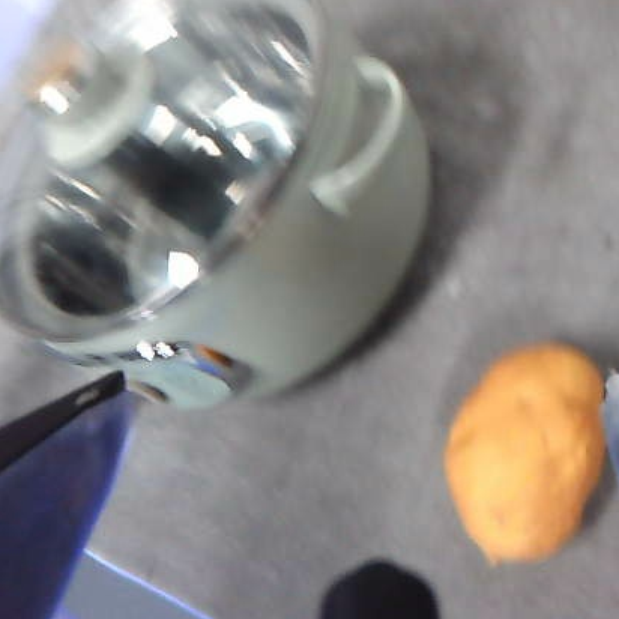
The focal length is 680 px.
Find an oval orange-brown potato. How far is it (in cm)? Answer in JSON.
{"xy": [526, 439], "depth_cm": 28.3}
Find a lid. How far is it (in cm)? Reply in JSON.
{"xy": [135, 211], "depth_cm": 47.3}
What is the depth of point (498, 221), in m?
0.394
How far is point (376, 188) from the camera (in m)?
0.339
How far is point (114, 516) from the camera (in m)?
0.449
